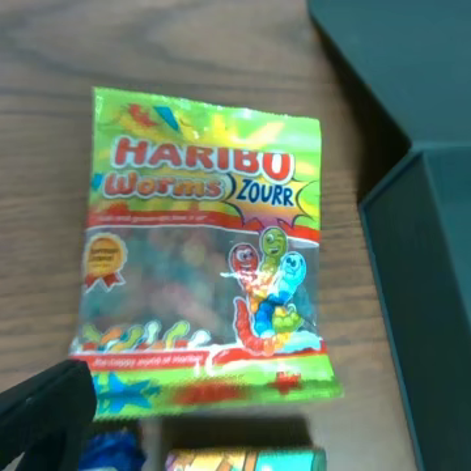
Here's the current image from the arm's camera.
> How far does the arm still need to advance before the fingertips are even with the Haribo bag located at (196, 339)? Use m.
0.102 m
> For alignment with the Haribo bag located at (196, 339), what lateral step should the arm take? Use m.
Left: 0.048 m
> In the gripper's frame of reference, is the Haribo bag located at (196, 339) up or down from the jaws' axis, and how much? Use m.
Down: 0.072 m
